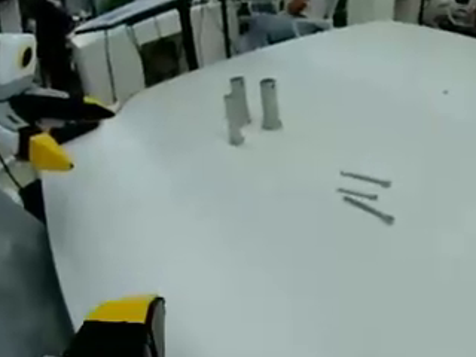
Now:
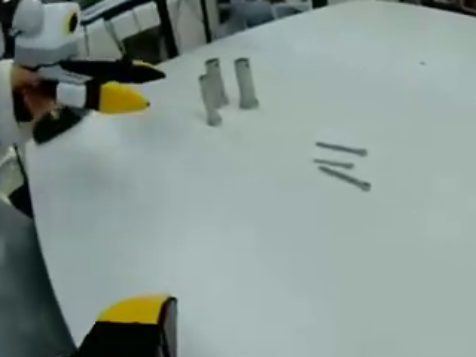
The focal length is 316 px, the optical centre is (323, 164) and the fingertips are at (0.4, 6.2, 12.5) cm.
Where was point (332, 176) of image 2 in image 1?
[355, 207]
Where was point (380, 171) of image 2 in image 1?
[403, 204]
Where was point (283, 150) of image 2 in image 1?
[305, 176]
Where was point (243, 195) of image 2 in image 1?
[265, 220]
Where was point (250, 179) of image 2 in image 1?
[273, 204]
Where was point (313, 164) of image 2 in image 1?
[336, 193]
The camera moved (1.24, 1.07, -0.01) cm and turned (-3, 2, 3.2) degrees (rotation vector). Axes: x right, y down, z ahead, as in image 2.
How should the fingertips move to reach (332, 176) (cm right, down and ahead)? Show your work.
In image 1: (355, 207)
Lens distortion: small
Without the rotation = (355, 207) rotated by (3, -2, -3.2) degrees = (346, 189)
Parallax in x = 346 - 332 = 14 px
Pixels from centre = 346 - 323 = 23 px
Depth = (focal length * move right - pixels from centre * move ahead) / parallax = (316 * 1.24 - 23 * (-0.01)) / 14 = (391.84 - (-0.23)) / 14 = 392.07 / 14 = 28.0 cm
Right of the camera = (x - centre x) * depth / focal length = (332 - 323) * 28.0 / 316 = 0.8 cm
Down from the camera = (y - centre y) * depth / focal length = (176 - 164) * 28.0 / 316 = 1.1 cm
From the fingertips = (right, down, depth) - fingertips = (0.8, 1.1, 28.0) - (0.4, 6.2, 12.5) = (0.4, -5.1, 15.5) cm
Would closing now pinch that exact spot? no
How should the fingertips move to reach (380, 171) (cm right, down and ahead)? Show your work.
In image 1: (403, 204)
Lens distortion: too large to triangulate
Estimated depth: about 28.9 cm
Right of the camera = (x - centre x) * depth / focal length = (380 - 323) * 28.9 / 316 = 5.2 cm
Down from the camera = (y - centre y) * depth / focal length = (171 - 164) * 28.9 / 316 = 0.6 cm
From the fingertips = (right, down, depth) - fingertips = (5.2, 0.6, 28.9) - (0.4, 6.2, 12.5) = (4.8, -5.6, 16.4) cm
Would closing now pinch that exact spot? no
